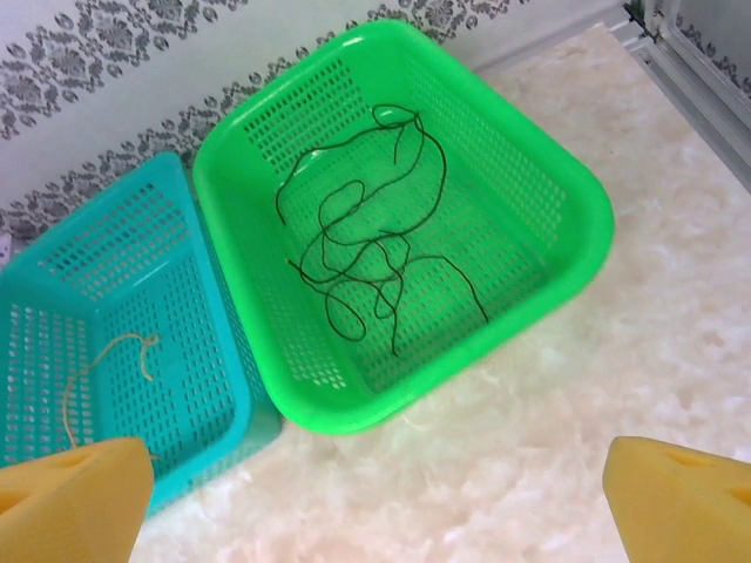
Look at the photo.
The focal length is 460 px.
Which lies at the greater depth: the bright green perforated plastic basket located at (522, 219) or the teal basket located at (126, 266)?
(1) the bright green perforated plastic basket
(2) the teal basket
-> (2)
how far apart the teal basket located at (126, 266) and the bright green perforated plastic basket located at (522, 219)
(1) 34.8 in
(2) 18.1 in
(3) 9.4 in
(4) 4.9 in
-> (2)
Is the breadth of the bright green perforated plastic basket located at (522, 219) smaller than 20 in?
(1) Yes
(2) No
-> (1)
